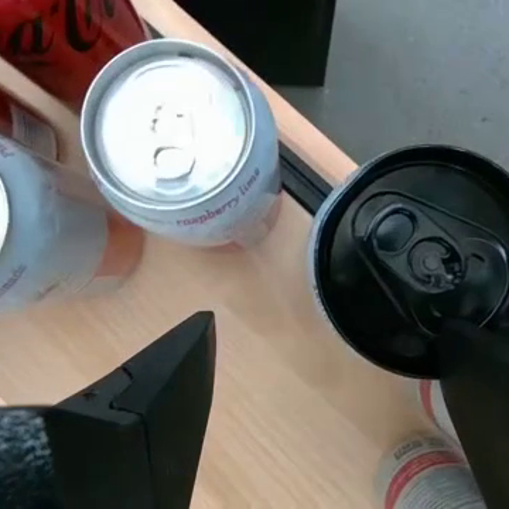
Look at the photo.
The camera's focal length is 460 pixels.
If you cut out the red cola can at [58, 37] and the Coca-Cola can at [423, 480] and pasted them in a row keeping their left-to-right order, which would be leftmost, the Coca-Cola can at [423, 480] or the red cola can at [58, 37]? the red cola can
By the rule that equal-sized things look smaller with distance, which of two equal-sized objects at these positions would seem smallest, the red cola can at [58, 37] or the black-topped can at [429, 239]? the red cola can
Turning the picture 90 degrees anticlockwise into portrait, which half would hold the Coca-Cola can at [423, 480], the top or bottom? top
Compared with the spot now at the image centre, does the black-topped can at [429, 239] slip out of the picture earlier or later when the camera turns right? later
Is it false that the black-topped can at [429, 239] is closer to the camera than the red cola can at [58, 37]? no
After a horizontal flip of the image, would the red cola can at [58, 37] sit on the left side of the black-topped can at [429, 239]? no
